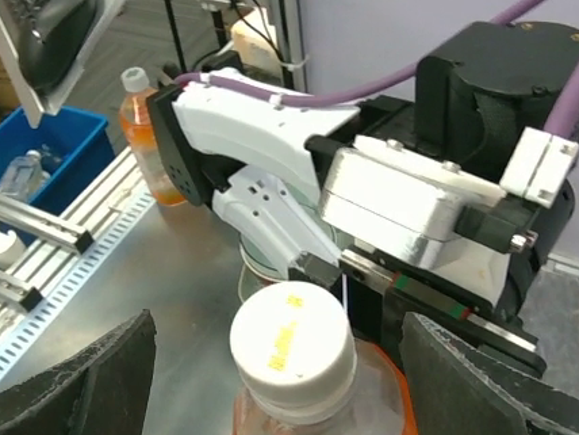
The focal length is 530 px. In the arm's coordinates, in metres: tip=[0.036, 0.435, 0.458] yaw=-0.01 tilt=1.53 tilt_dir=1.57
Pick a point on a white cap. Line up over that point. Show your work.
White cap: at (292, 342)
Where the gripper would land: (278, 329)
Offset right in the image ≈ 0.005 m
Offset up in the image ≈ -0.014 m
Image right, in the arm's axes = (cos(yaw), sin(yaw)) = (cos(-0.01), sin(-0.01)) = (1.000, -0.010)
Image up, in the arm's axes = (-sin(yaw), cos(yaw)) = (0.010, 1.000)
Move = offset right × image right + offset up × image up = 0.005 × (1.000, -0.010) + (-0.014) × (0.010, 1.000) = (0.005, -0.014) m
Goal = tip + move = (0.036, 0.435) + (0.005, -0.014) = (0.041, 0.421) m
Distance to move = √(0.005² + (-0.014)²) = 0.015 m
Already lined up (within 0.02 m)? 0.015 < 0.02, so yes
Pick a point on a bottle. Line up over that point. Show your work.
Bottle: at (325, 431)
Where the gripper would land: (278, 329)
Offset right in the image ≈ 0.012 m
Offset up in the image ≈ -0.024 m
Image right, in the arm's axes = (cos(yaw), sin(yaw)) = (cos(-0.01), sin(-0.01)) = (1.000, -0.010)
Image up, in the arm's axes = (-sin(yaw), cos(yaw)) = (0.010, 1.000)
Move = offset right × image right + offset up × image up = 0.012 × (1.000, -0.010) + (-0.024) × (0.010, 1.000) = (0.012, -0.024) m
Goal = tip + move = (0.036, 0.435) + (0.012, -0.024) = (0.048, 0.411) m
Distance to move = √(0.012² + (-0.024)²) = 0.027 m
Already lined up (within 0.02 m)? 0.027 ≥ 0.02, so no
